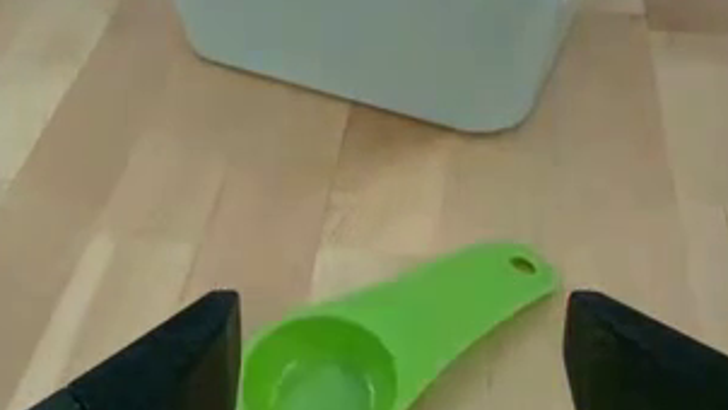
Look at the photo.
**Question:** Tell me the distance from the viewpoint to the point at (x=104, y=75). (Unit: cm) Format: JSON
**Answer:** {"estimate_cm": 38.4}

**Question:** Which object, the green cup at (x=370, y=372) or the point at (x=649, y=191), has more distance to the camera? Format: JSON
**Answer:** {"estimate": "point at (x=649, y=191)"}

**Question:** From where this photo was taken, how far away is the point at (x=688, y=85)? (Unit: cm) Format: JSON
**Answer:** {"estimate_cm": 36.8}

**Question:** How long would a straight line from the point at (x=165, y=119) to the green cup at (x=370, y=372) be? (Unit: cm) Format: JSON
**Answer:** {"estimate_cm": 17.1}

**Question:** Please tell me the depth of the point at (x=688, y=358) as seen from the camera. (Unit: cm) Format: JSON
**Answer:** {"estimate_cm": 8.5}

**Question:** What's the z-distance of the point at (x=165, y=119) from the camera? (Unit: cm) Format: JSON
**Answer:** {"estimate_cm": 36.2}

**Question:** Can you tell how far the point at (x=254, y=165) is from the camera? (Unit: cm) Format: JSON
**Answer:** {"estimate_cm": 34.0}

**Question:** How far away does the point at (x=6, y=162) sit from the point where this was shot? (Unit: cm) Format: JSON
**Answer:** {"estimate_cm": 34.4}

